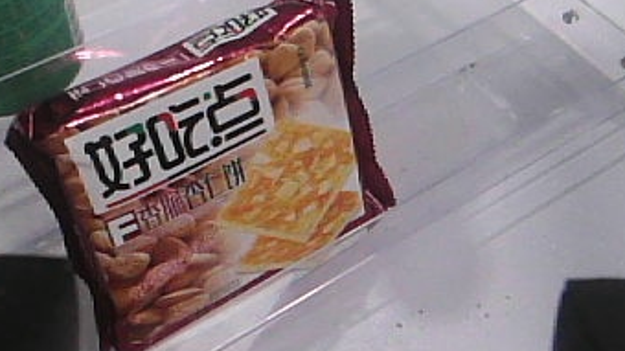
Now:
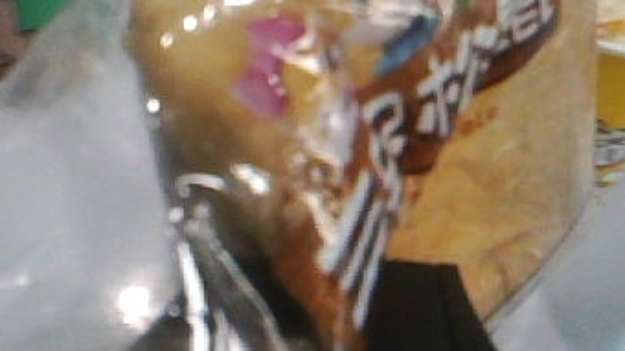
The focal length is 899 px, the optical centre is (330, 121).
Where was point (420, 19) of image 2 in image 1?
out of view
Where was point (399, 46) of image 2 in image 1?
out of view
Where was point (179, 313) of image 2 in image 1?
on the gripper
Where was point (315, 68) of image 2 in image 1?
out of view
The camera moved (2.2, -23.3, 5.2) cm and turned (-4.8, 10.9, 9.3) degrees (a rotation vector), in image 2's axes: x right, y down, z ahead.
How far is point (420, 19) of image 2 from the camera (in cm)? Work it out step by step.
Same point in image 1: out of view, so can't triangulate
Depth ≈ 12.1 cm
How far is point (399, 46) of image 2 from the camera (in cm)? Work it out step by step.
Same point in image 1: out of view, so can't triangulate
Depth ≈ 11.7 cm
